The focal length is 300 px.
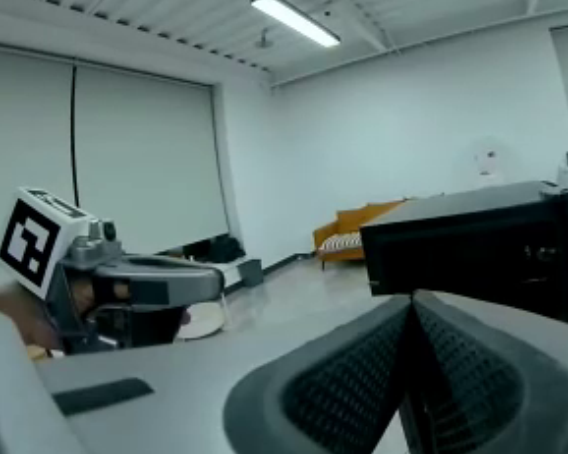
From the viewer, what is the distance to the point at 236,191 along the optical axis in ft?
13.563

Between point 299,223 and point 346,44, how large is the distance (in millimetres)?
2660

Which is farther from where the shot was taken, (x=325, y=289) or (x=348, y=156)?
(x=348, y=156)

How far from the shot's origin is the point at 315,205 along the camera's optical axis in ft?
14.352

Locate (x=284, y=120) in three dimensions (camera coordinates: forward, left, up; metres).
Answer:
(4.472, 0.064, 1.569)

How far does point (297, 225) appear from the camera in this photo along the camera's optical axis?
4627 mm

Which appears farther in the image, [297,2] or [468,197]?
[297,2]

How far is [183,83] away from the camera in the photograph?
3.718 metres

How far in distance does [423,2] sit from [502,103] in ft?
4.959

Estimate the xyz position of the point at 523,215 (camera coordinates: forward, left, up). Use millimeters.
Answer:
(371, -370, -1)

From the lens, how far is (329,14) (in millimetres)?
2726

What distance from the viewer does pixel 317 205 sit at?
171.35 inches

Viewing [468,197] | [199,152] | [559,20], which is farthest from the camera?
[199,152]

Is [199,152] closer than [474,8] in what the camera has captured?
No

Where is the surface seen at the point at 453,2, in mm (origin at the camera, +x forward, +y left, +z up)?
(2270, -1659, 2454)

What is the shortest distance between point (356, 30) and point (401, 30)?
82.3 cm

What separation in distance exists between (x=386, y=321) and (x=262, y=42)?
3.279 meters

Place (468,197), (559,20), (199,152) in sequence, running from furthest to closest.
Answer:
(199,152) → (559,20) → (468,197)

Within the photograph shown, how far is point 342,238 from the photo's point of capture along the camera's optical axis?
3.665 m

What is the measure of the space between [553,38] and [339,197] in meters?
3.550

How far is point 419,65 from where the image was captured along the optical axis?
305.0 centimetres

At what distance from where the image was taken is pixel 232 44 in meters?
3.412

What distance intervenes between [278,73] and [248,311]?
10.874ft
